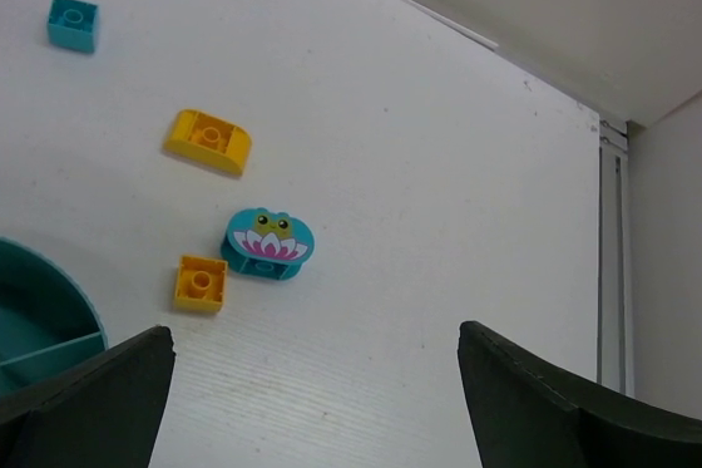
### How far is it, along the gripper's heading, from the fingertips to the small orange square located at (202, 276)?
13.2cm

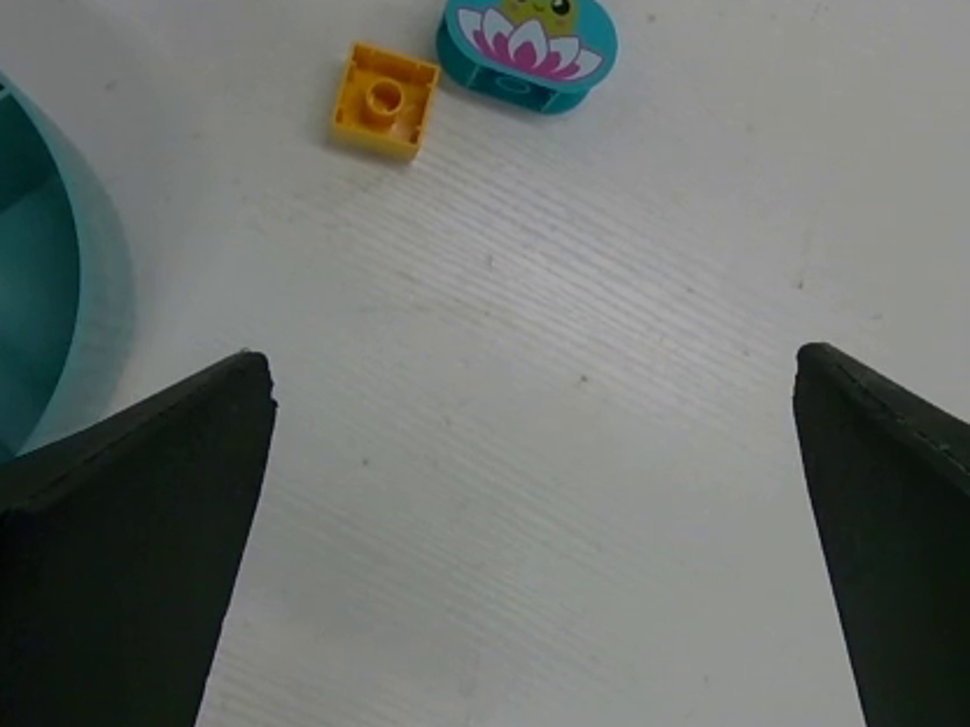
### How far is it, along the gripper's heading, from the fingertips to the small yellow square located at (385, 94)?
17.1cm

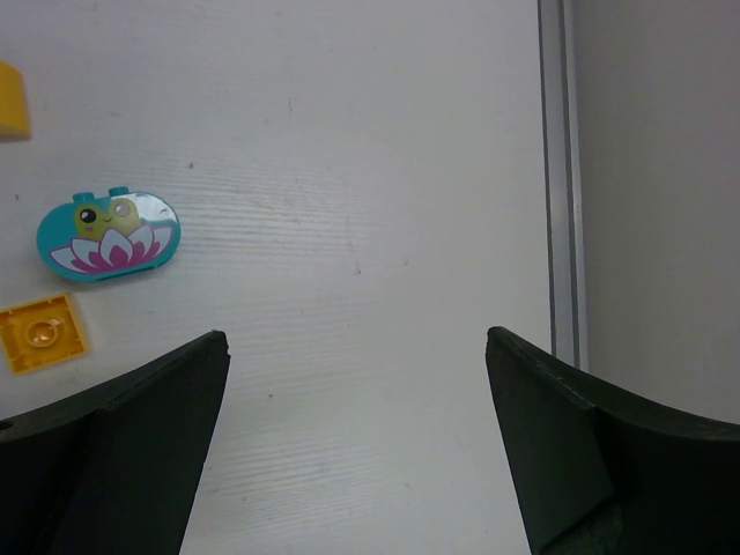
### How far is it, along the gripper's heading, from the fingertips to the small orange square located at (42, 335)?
4.0cm

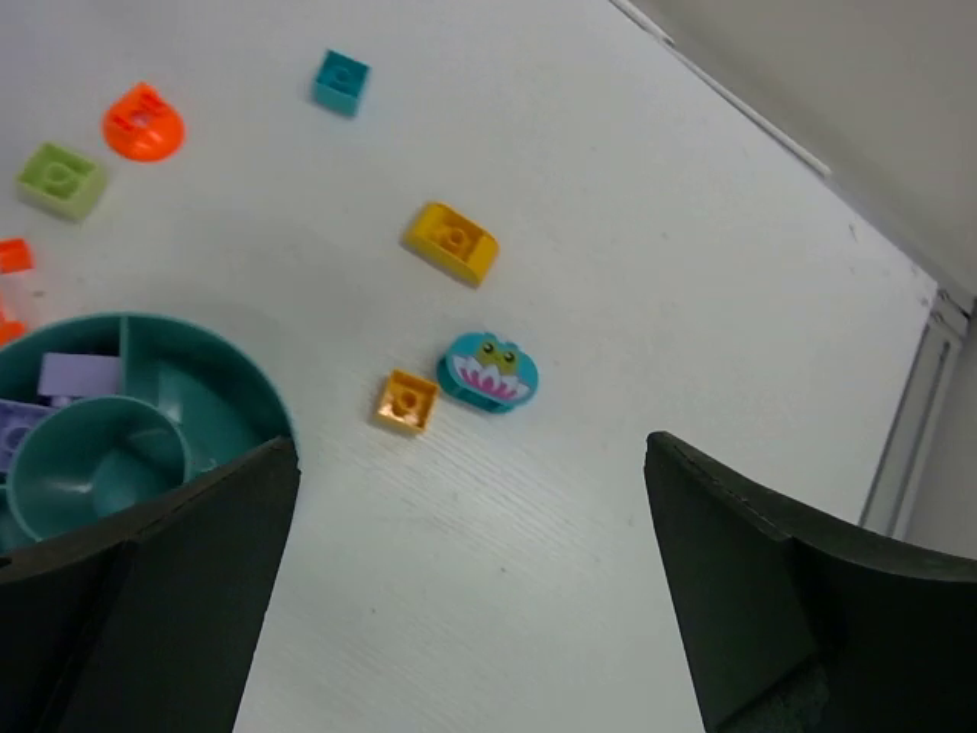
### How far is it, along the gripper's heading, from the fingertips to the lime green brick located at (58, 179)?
23.2cm

